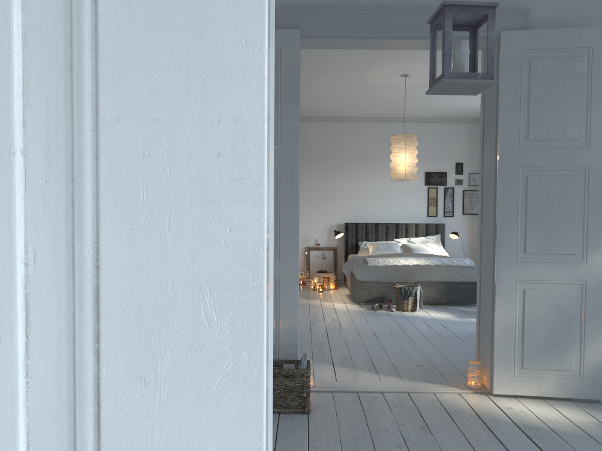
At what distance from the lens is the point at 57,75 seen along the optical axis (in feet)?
1.29

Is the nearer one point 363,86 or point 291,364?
point 291,364

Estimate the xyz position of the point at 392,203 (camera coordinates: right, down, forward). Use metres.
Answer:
(1.56, -0.37, 9.07)

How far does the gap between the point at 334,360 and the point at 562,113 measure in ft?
8.00

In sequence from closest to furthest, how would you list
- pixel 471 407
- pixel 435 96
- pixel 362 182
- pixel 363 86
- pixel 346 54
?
pixel 471 407, pixel 346 54, pixel 363 86, pixel 435 96, pixel 362 182

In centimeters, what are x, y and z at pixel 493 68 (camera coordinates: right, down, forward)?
(77, -63, 214)

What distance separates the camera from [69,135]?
0.39 metres

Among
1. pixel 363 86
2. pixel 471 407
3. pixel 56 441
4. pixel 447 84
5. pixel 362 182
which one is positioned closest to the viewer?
pixel 56 441

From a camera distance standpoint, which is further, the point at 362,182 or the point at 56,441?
the point at 362,182

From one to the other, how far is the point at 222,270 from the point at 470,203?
916 cm

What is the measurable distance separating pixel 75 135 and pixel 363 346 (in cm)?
455

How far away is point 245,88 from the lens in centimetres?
39

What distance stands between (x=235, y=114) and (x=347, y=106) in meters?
7.92

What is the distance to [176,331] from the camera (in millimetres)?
390

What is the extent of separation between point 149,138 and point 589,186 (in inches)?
138

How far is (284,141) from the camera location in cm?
339

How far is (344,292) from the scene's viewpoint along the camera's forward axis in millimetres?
8041

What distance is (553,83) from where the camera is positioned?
334 centimetres

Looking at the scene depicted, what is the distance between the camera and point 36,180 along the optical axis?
396 millimetres

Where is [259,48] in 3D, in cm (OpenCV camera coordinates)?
(-3, -13, 39)

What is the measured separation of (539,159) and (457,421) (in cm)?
169

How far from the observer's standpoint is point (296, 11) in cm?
342

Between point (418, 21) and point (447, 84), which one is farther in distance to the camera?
point (418, 21)
